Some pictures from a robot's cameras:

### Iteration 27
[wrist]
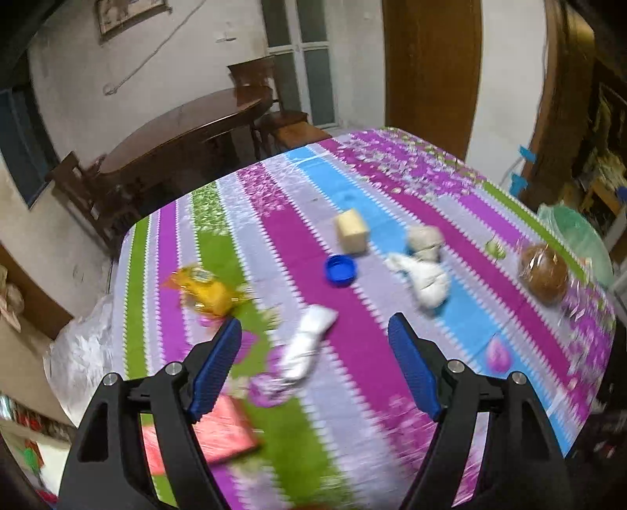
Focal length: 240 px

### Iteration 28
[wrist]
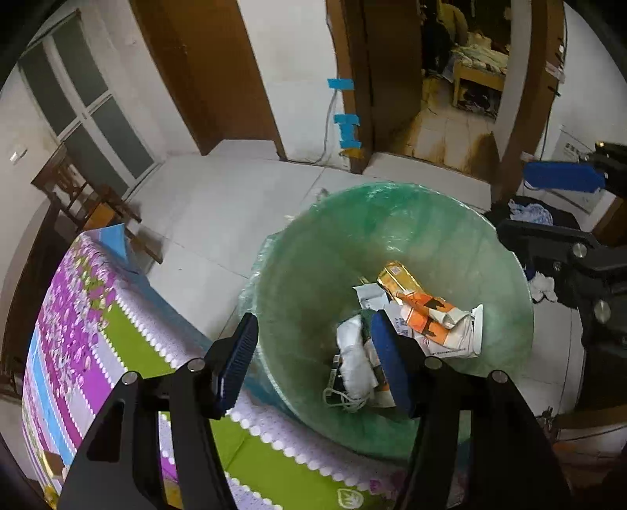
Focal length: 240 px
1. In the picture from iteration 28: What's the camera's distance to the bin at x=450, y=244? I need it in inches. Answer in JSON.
{"answer_in": 9.6}
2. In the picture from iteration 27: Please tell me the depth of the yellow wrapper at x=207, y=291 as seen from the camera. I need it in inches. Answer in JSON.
{"answer_in": 10.0}
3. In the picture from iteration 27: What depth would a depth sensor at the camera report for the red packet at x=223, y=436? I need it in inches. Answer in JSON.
{"answer_in": 5.9}
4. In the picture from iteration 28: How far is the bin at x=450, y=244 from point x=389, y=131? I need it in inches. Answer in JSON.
{"answer_in": 61.6}
